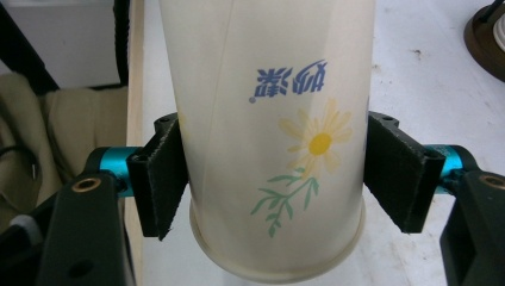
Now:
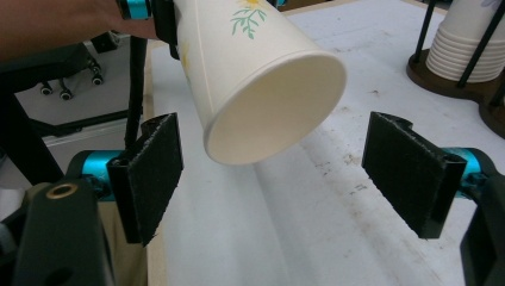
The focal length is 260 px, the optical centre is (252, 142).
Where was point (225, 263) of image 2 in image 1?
hidden
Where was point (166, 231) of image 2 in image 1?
hidden
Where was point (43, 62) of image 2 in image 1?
out of view
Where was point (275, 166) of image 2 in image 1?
hidden
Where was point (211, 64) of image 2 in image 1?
moved
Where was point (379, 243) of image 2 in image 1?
[365, 240]
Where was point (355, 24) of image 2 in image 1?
out of view
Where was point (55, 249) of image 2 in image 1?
on the gripper
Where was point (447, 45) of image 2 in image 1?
out of view
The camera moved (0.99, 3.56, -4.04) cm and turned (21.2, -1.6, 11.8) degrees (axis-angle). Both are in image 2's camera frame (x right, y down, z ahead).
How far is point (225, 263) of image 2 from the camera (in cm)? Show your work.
In image 1: hidden, so can't triangulate
Estimated depth: about 18.0 cm
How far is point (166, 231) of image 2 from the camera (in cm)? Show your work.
In image 1: hidden, so can't triangulate
Estimated depth: about 20.3 cm
